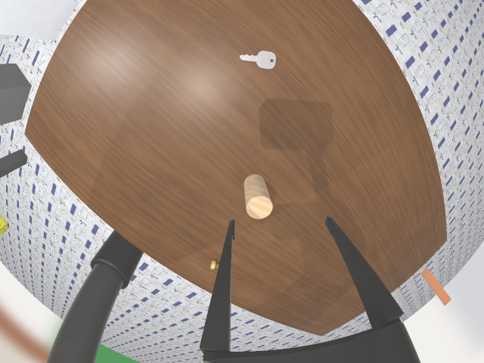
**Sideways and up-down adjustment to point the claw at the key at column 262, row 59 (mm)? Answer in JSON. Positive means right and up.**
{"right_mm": -8, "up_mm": 132}

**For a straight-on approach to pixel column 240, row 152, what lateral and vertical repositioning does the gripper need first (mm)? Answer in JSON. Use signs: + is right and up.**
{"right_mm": -32, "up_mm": 21}

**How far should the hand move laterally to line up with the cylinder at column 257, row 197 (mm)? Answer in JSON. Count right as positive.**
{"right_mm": -16}

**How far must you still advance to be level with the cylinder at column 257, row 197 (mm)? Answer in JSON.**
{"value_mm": 47}

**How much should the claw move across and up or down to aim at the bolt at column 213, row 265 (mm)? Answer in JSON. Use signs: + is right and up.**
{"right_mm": -76, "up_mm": -155}

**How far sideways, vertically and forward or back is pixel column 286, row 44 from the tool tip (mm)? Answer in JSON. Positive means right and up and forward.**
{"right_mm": 22, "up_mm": 153, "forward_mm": 118}

